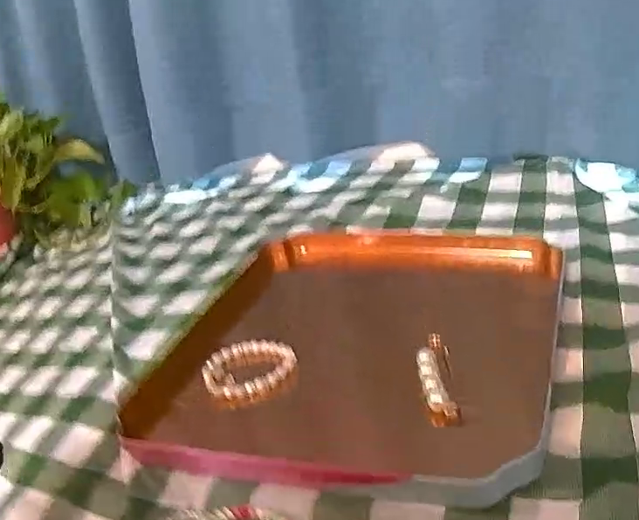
Query: Distance, the copper tray at (181, 407) to the pearl hair clip at (440, 390) in centimeters?
Result: 16.8 centimetres
Query: How far is the pearl hair clip at (440, 390) from where the picture was taken in centimeters?
Result: 26.6 centimetres
Query: Can you estimate how far the spot at (634, 237) is from the spot at (171, 258) in centimeters?
Result: 45.4 centimetres
Query: Estimate the camera's range to the copper tray at (181, 407). [centimeters]
Result: 32.9 centimetres
Query: Tell me how much more distant the spot at (173, 378) is than the spot at (244, 471). [centimeters]
Result: 10.3 centimetres
Query: Estimate the camera's range to the spot at (171, 258). [centimeters]
Result: 56.9 centimetres
Query: Tell me how far into the scene the spot at (304, 285) sits, measured from the camera. [centimeters]
Result: 43.9 centimetres
Query: Which is farther out, the spot at (504, 421) or the spot at (116, 195)?
Result: the spot at (116, 195)
